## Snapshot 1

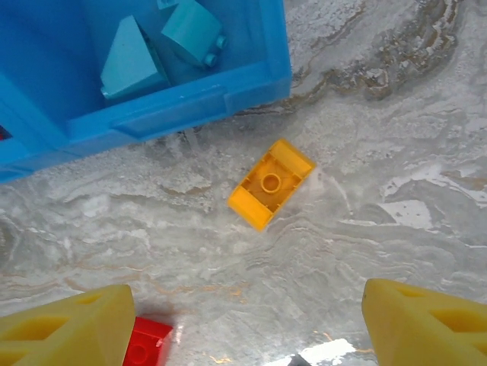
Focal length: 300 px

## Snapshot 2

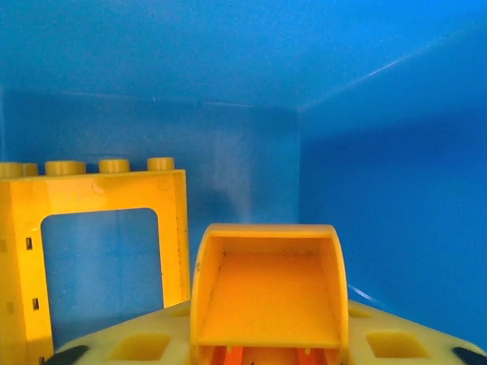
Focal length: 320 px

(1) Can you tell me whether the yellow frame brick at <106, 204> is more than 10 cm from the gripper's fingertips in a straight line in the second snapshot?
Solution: no
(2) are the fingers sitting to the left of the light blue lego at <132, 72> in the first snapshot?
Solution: no
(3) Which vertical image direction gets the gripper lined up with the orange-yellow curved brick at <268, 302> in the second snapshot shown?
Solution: up
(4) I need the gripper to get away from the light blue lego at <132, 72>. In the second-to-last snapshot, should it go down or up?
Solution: down
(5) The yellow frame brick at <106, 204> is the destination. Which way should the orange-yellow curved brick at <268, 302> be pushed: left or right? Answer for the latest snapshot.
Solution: left
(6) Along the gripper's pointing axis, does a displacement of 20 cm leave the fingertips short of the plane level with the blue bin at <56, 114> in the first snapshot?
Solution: no
